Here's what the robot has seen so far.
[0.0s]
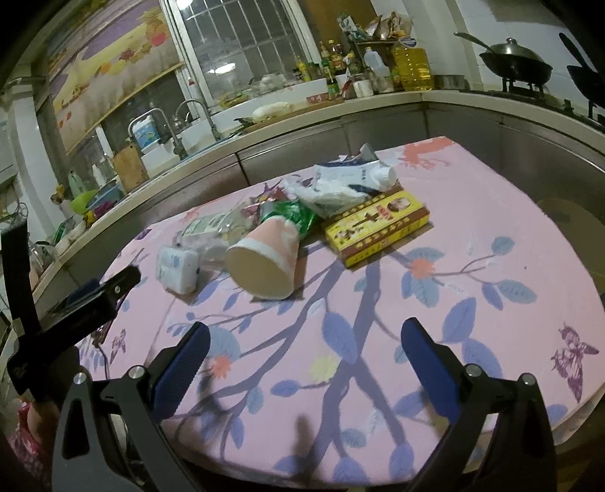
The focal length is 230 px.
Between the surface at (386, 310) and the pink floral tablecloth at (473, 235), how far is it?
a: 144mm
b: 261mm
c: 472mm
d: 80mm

a: 144mm

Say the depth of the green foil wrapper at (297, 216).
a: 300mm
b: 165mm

a: 300mm

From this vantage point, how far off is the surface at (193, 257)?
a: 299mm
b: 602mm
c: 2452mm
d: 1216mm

a: 299mm

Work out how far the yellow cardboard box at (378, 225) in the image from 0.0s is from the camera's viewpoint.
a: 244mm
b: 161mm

a: 244mm

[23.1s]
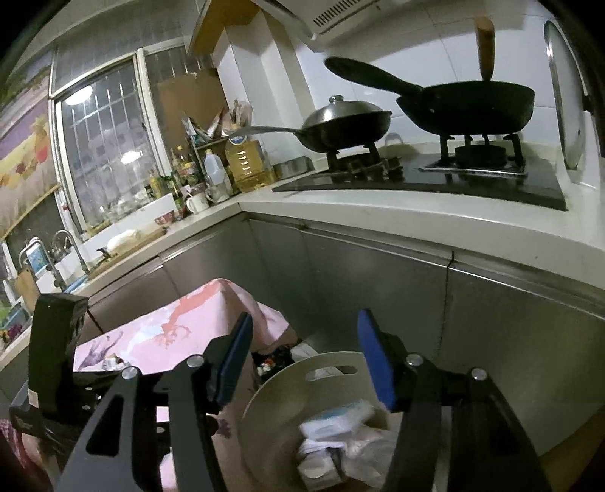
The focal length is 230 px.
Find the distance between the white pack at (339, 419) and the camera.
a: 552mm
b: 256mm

b: 256mm

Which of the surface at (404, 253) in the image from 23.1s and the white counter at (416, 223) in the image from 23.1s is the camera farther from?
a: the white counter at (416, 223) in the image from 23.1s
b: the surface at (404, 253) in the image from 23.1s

b: the surface at (404, 253) in the image from 23.1s

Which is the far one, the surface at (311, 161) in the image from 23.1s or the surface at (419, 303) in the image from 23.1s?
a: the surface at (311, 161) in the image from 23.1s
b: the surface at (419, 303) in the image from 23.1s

a: the surface at (311, 161) in the image from 23.1s

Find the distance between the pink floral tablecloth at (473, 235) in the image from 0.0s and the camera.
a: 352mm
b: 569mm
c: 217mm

c: 217mm

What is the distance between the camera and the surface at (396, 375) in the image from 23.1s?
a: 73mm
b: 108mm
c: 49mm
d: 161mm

a: 73mm

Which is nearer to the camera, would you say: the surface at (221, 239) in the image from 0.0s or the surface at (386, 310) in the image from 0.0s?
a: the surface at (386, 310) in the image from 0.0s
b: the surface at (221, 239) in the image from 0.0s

a: the surface at (386, 310) in the image from 0.0s

